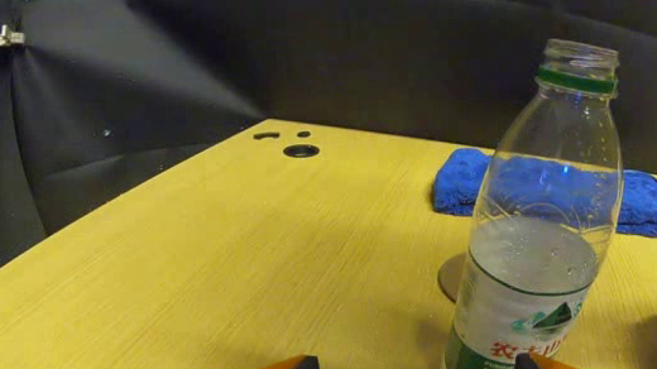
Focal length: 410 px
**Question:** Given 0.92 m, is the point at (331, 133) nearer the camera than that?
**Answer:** yes

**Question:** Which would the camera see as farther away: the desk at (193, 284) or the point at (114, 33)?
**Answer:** point at (114, 33)

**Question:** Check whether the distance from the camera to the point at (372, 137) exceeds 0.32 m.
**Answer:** yes

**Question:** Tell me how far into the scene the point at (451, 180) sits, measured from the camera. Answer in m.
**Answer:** 0.412

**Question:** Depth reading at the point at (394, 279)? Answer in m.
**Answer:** 0.314

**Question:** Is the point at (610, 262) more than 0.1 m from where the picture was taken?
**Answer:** yes

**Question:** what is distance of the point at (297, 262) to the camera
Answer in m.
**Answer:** 0.339

